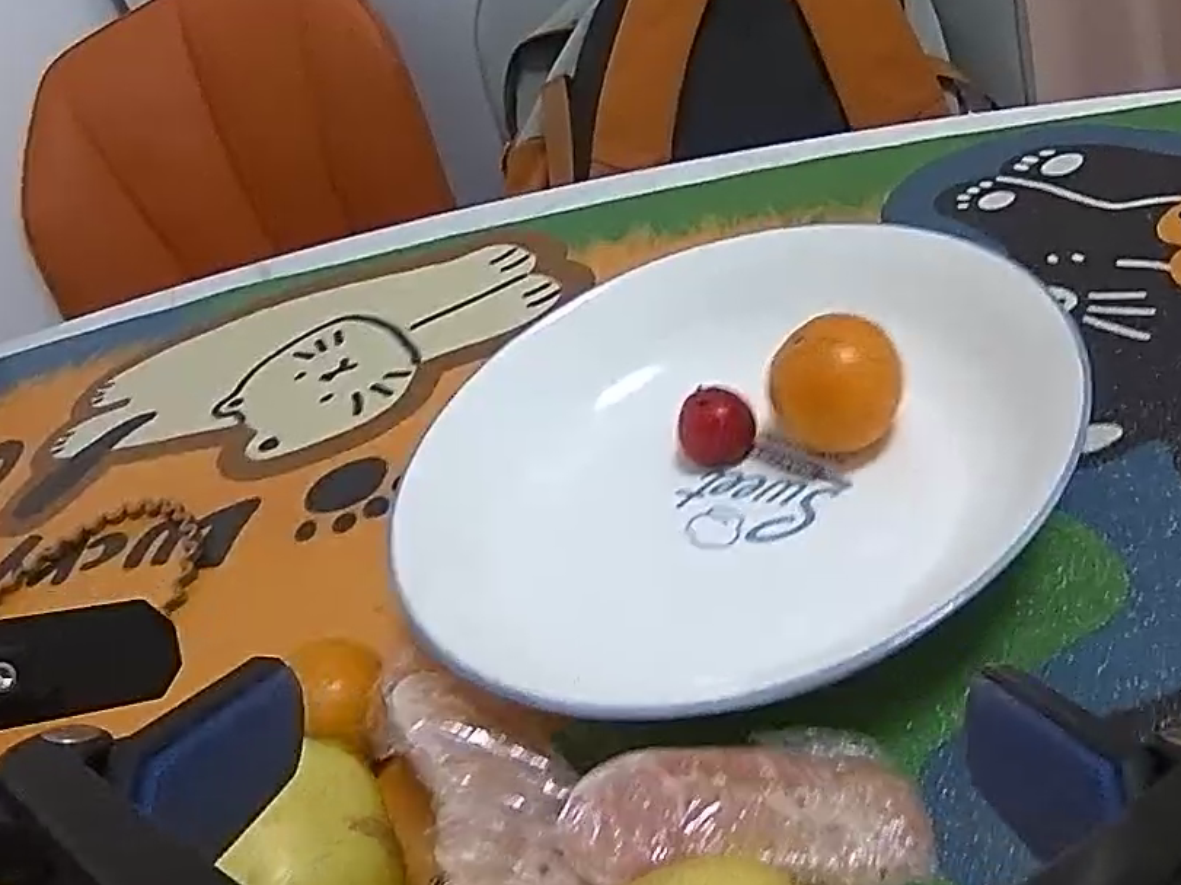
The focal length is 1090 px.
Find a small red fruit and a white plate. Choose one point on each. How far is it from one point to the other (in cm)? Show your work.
Small red fruit: at (715, 422), depth ≈ 33.8 cm
White plate: at (570, 587), depth ≈ 32.0 cm
Gap in the image plane ≈ 6.6 cm
Depth gap = 33.8 - 32.0 = 1.8 cm
Straight-line distance = √(gap in the image plane² + depth gap²) = √(6.6² + 1.8²) = 6.8 cm
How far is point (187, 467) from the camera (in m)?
0.485
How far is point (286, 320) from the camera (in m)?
0.579
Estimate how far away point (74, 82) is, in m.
1.107
